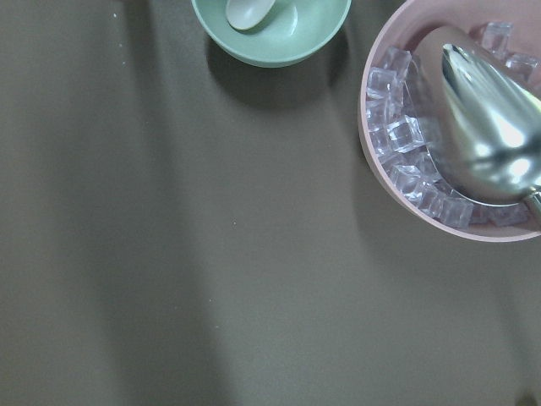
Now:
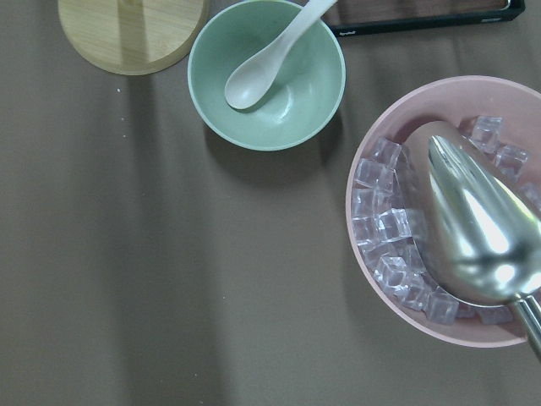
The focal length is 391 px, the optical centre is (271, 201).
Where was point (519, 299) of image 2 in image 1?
[534, 191]
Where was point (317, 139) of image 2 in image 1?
[323, 60]
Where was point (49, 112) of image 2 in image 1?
[44, 40]
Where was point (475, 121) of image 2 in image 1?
[484, 29]
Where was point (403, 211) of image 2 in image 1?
[415, 121]
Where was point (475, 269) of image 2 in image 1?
[490, 166]
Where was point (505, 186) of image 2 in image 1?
[518, 85]
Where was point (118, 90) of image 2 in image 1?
[115, 15]
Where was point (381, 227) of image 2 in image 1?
[393, 138]
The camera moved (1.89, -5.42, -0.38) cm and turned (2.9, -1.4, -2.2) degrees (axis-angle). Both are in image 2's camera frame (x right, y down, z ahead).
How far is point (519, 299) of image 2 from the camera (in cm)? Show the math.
Same point in image 1: (534, 191)
Lens distortion: small
With the camera's turn undone = (534, 191) rotated by (-2.9, 1.4, 2.2) degrees = (548, 221)
Disparity in y = 221 − 299 = -78 px
Pixels from centre = 221 − 201 = 20 px
Depth = (focal length × move down − pixels from centre × move ahead) ÷ disparity = (391 × (-5.42) − 20 × (-0.38)) ÷ (-78) = (-2119.22 − (-7.6)) ÷ (-78) = -2111.62 ÷ (-78) = 27.1 cm
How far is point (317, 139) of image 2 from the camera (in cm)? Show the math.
Same point in image 1: (323, 60)
Lens distortion: small
With the camera's turn undone = (323, 60) rotated by (-2.9, 1.4, 2.2) degrees = (337, 84)
Disparity in y = 84 − 139 = -55 px
Pixels from centre = 84 − 201 = -117 px
Depth = (focal length × move down − pixels from centre × move ahead) ÷ disparity = (391 × (-5.42) − (-117) × (-0.38)) ÷ (-55) = (-2119.22 − 44.46) ÷ (-55) = -2163.68 ÷ (-55) = 39.3 cm
